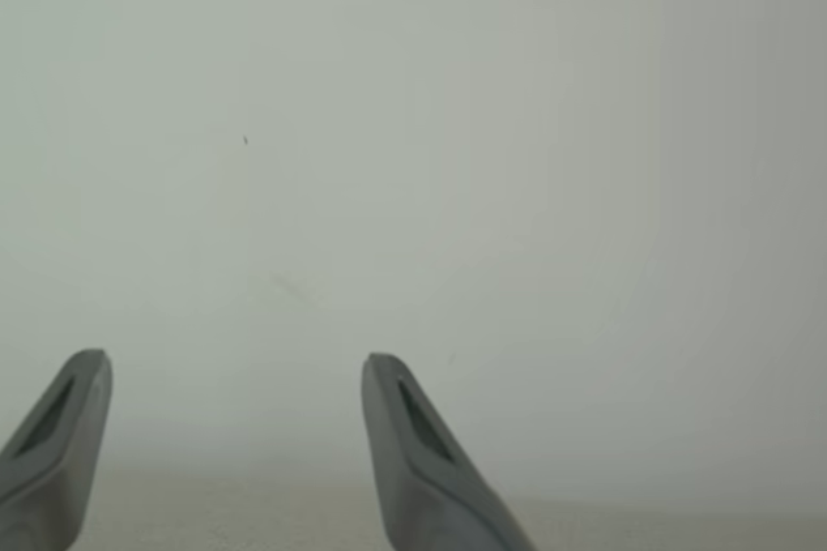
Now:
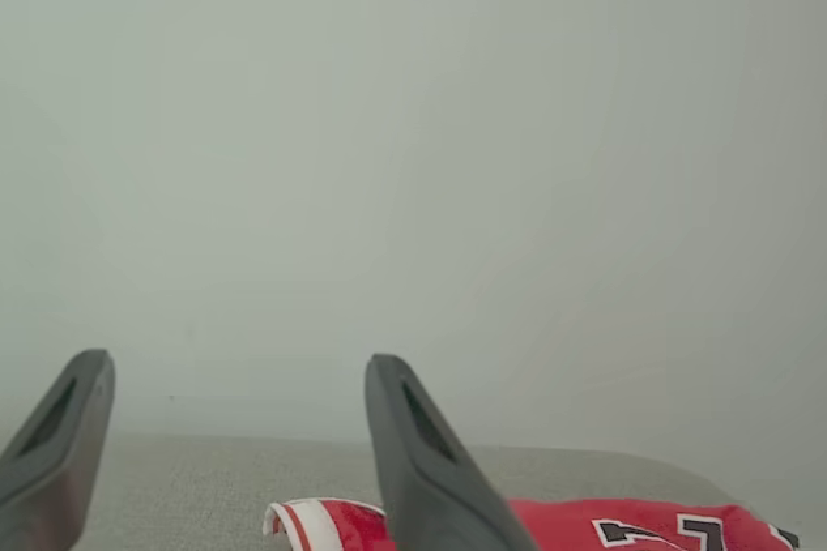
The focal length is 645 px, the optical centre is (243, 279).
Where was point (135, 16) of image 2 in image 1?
[376, 23]
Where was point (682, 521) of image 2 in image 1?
out of view
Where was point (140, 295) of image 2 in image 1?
[386, 328]
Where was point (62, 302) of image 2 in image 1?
[301, 335]
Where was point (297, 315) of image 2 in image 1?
[577, 349]
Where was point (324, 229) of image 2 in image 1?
[613, 247]
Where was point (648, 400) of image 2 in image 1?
out of view
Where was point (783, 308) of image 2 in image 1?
out of view
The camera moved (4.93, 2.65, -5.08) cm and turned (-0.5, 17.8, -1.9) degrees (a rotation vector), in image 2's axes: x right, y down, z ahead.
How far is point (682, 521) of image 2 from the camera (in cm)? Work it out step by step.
Same point in image 1: out of view, so can't triangulate
Depth ≈ 28.4 cm
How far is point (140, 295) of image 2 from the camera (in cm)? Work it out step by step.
Same point in image 1: (386, 328)
Lens distortion: small
With the camera's turn undone = (386, 328) rotated by (0.5, -17.8, 1.9) degrees = (182, 323)
Parallax in x = 182 - 140 = 42 px
Pixels from centre = 182 - 243 = -61 px
Depth = (focal length × move right - pixels from centre × move ahead) / parallax = (645 × 4.93 - (-61) × (-5.08)) / 42 = (3179.85 - 309.88) / 42 = 2869.97 / 42 = 68.3 cm
